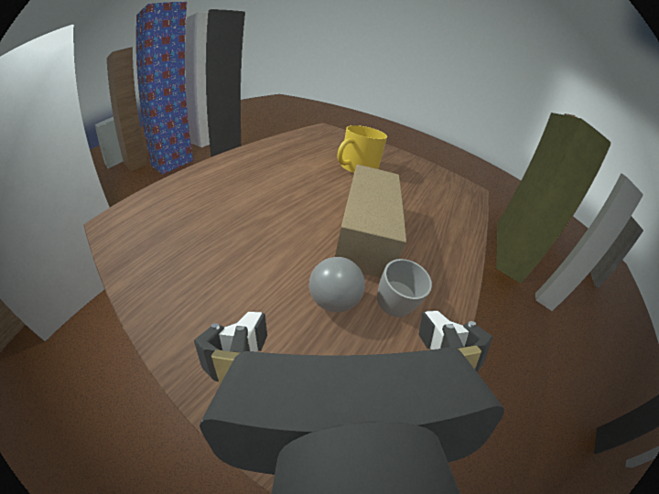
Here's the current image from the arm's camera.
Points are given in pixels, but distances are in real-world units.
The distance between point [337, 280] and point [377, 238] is 7 centimeters.
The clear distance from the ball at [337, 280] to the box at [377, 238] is 2 centimeters.
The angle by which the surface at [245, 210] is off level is 0 degrees.
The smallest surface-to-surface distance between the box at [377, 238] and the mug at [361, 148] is 9 centimeters.
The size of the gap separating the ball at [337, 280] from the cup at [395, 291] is 2 centimeters.
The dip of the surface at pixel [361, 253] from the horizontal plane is 90 degrees.
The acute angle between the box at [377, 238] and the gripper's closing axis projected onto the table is 79 degrees.
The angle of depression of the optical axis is 43 degrees.
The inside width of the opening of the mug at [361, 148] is 9 centimeters.
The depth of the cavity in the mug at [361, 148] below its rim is 8 centimeters.
